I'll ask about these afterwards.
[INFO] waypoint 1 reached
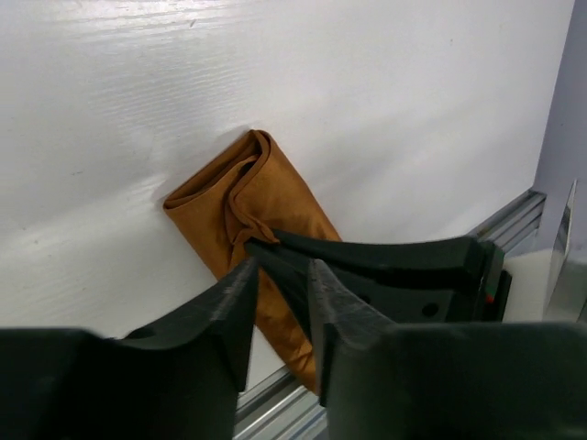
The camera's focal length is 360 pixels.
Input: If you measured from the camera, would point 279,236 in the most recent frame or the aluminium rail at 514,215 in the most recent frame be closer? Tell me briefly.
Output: That's point 279,236 in the most recent frame.
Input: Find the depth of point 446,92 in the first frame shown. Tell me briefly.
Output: Roughly 342 mm.
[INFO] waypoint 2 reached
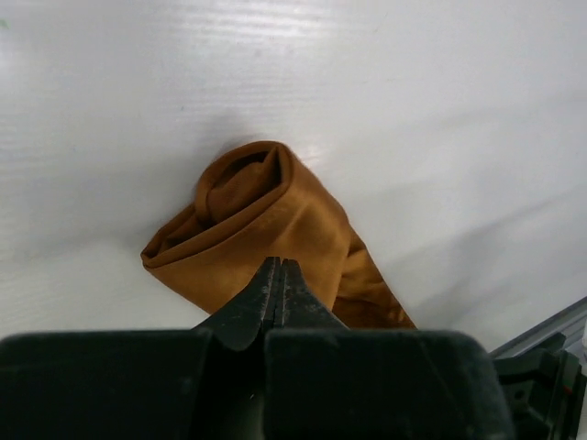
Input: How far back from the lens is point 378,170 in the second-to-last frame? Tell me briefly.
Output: 315 mm from the camera.
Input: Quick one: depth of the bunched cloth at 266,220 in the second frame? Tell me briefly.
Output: Close to 169 mm.
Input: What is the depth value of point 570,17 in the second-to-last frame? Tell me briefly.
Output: About 469 mm.
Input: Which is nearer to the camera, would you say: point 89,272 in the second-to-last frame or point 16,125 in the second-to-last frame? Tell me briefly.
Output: Closer: point 16,125 in the second-to-last frame
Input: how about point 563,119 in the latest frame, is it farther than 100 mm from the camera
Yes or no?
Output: Yes.
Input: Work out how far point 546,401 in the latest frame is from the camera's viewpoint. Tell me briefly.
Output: The depth is 212 mm.
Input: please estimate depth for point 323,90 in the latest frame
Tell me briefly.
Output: Point 323,90 in the latest frame sits about 187 mm away.
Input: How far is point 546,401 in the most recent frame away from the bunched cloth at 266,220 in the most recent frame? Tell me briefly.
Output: Estimated: 200 mm.
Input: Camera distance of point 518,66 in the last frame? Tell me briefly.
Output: 255 mm, roughly.
